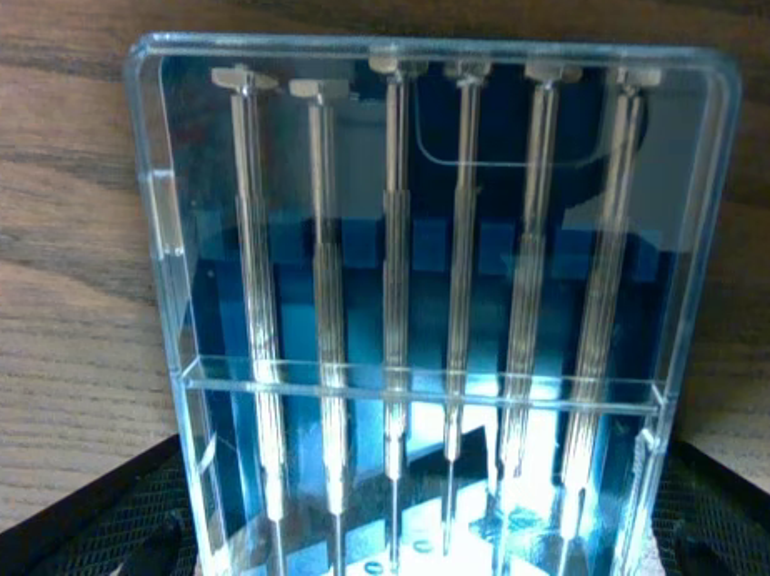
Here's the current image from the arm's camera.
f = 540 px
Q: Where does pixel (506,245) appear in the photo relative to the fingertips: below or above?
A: above
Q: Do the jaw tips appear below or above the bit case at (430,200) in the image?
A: below
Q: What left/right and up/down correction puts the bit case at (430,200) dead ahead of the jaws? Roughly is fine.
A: right by 0.00 m and up by 0.05 m
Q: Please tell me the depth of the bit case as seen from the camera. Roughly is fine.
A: around 0.07 m
